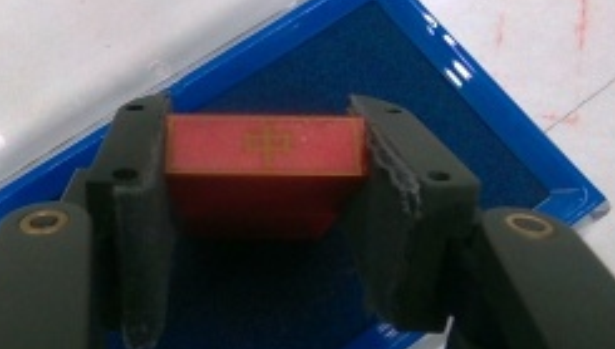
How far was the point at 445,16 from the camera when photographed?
0.549 ft

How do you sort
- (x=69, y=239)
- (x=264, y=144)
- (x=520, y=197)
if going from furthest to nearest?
1. (x=520, y=197)
2. (x=264, y=144)
3. (x=69, y=239)

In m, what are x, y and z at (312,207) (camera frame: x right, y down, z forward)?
(0.001, 0.006, 0.106)

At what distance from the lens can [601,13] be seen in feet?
0.567

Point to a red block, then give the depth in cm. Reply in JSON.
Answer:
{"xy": [264, 174], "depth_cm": 9.5}

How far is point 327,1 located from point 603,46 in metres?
0.082

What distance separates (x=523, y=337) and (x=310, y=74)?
0.295 feet

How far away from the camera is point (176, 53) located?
15.5 centimetres

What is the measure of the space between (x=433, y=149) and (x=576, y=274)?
2.9 cm

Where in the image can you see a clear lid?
[1,28]

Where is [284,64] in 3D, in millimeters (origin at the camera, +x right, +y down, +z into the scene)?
(-6, -28, 141)

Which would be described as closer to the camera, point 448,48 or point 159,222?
point 159,222

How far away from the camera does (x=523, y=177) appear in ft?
0.445

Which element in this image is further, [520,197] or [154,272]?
[520,197]

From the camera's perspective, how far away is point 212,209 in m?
0.104

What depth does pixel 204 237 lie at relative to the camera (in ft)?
0.403

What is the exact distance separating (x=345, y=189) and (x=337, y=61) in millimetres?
51

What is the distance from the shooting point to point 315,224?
122mm

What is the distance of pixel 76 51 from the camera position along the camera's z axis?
0.496 ft

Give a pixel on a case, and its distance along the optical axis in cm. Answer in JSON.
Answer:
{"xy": [443, 104], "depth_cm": 14.1}
